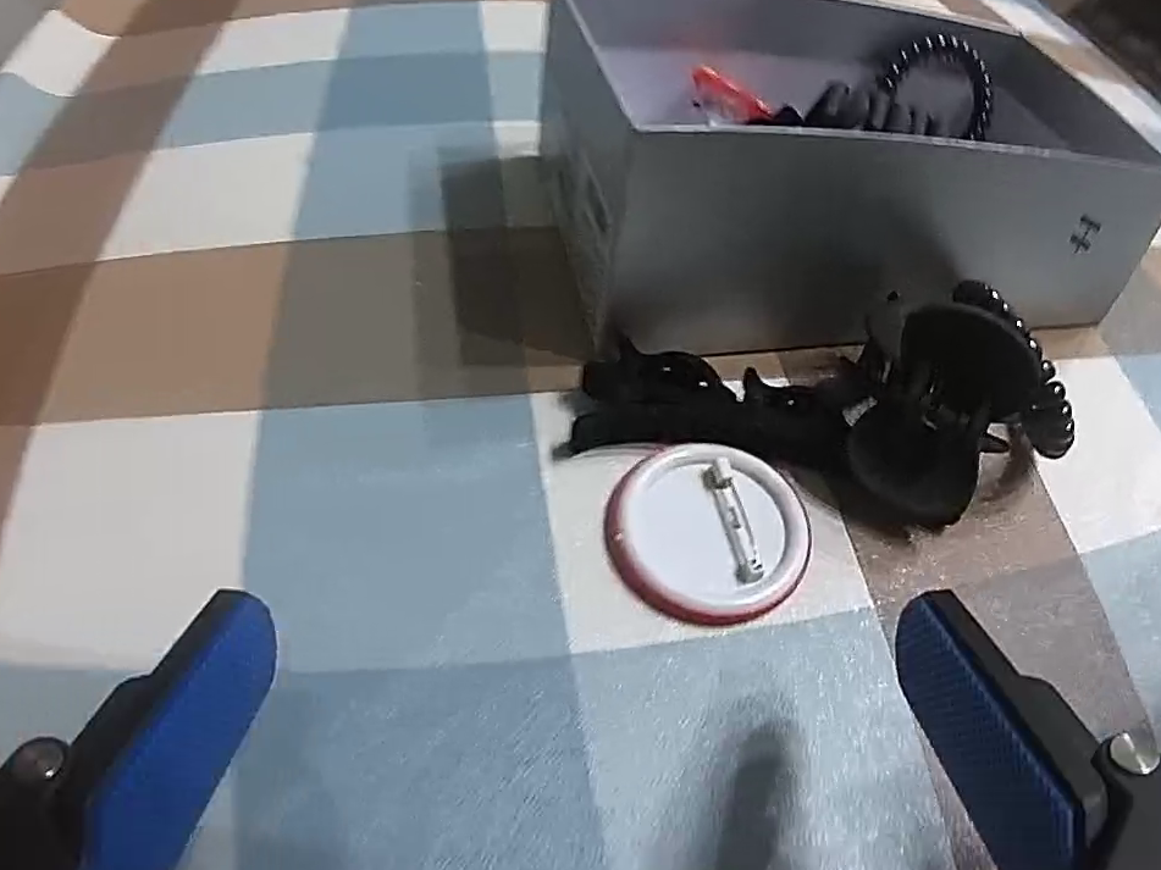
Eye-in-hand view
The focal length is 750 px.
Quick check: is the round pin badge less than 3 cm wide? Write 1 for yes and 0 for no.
0
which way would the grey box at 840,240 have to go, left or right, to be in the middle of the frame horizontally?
left
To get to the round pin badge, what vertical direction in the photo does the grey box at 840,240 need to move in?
down
